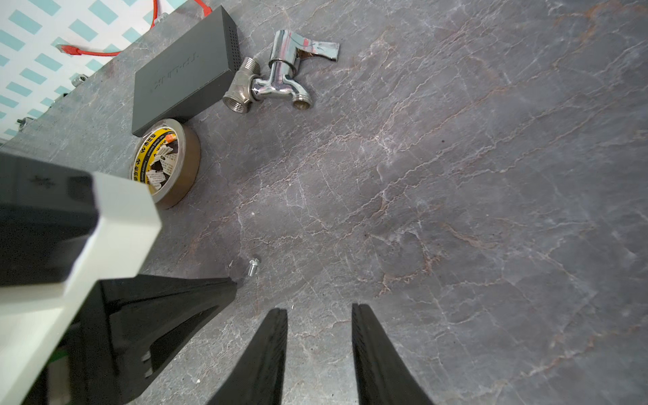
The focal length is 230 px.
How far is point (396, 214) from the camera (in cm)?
16.8
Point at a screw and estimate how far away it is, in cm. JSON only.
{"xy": [255, 262], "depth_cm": 20.5}
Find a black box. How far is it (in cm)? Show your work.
Pixel: (183, 80)
Opposite edges: (132, 122), (237, 38)
Size in pixels = √((237 - 132)² + (122 - 38)²) = 134 px
Real size ≈ 17.1 cm
Distance = focal length × real size / size in pixels = 230 × 17.1 / 134 = 29.4 cm
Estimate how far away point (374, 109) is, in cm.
19.6
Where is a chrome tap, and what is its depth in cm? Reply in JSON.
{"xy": [250, 89], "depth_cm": 23.2}
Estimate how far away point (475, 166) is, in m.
0.16
